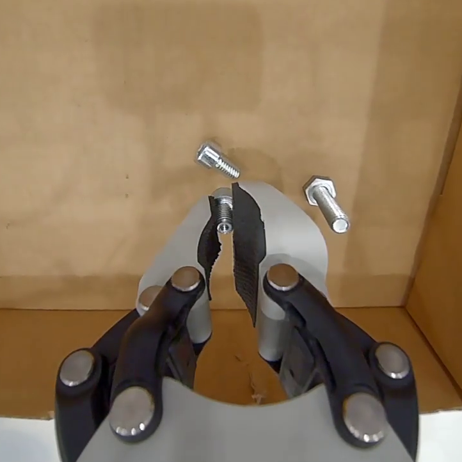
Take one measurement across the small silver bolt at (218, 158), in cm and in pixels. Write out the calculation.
Actual span ≈ 1.8 cm
Edge pixels: (197, 149), (236, 167)
Span in the image = √((236 − 197)² + (167 − 149)²) = 43 px
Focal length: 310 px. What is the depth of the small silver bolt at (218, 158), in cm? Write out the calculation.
Depth = focal length × actual span ÷ span in the image = 310 × 1.8 ÷ 43 = 13.0 cm
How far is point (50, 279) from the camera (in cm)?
17.1
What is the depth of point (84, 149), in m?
0.14
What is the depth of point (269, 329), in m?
0.09
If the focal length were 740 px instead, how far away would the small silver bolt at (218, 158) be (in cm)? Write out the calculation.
Depth = focal length × actual span ÷ span in the image = 740 × 1.8 ÷ 43 = 31.0 cm
